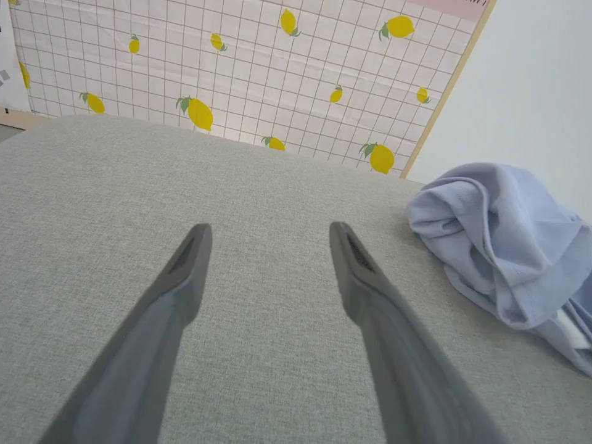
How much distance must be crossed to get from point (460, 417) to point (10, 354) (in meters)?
0.209

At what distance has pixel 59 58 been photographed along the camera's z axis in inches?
30.88

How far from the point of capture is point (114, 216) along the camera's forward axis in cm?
24.1

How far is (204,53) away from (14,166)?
0.673 m

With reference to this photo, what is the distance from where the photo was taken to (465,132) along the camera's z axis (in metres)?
1.120

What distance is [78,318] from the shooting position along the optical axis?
0.170m

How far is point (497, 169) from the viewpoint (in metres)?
0.257

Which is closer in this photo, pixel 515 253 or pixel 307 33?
pixel 515 253

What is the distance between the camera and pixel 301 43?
78.8cm

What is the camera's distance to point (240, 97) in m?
0.866

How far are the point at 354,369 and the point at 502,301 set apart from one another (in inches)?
4.87

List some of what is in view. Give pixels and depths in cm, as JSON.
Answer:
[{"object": "lemon-print screen", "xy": [234, 61], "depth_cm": 80.8}]

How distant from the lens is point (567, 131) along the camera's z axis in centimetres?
111.6

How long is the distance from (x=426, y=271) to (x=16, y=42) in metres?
1.202

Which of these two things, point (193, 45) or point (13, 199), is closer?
point (13, 199)

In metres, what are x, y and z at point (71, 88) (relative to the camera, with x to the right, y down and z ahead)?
(-0.705, -0.423, 0.840)

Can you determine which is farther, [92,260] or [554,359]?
[554,359]

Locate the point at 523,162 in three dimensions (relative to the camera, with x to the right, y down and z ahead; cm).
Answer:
(81.3, -21.6, 114.8)
